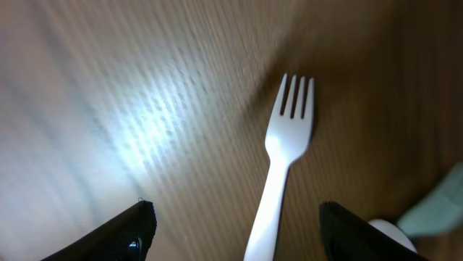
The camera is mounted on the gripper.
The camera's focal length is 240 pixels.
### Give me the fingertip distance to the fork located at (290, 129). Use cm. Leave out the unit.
7.1

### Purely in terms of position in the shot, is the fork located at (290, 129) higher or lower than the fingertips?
higher

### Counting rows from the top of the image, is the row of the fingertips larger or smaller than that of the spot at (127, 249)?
smaller

